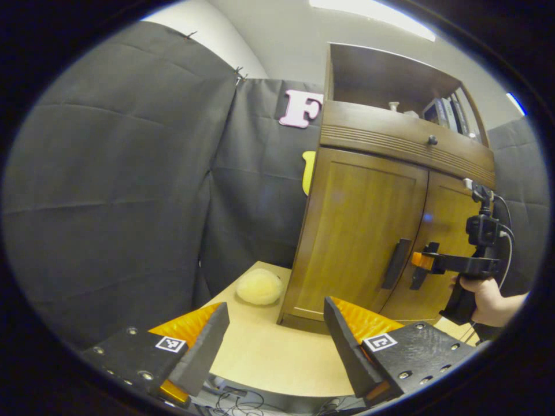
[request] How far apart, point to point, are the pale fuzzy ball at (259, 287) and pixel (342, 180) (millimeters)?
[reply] The distance from the pale fuzzy ball at (259, 287) to pixel (342, 180) is 503 mm.
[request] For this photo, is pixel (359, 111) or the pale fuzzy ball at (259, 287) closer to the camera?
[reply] Pixel (359, 111) and the pale fuzzy ball at (259, 287) differ in depth, and the closer of them is pixel (359, 111).
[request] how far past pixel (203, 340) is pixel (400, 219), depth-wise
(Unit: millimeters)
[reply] The depth gap between pixel (203, 340) and the farther pixel (400, 219) is 253 mm.
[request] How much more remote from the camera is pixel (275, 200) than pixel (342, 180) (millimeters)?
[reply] Depth-wise, pixel (275, 200) exceeds pixel (342, 180) by 729 mm.
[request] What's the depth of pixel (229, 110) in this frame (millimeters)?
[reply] The camera is separated from pixel (229, 110) by 1050 mm.
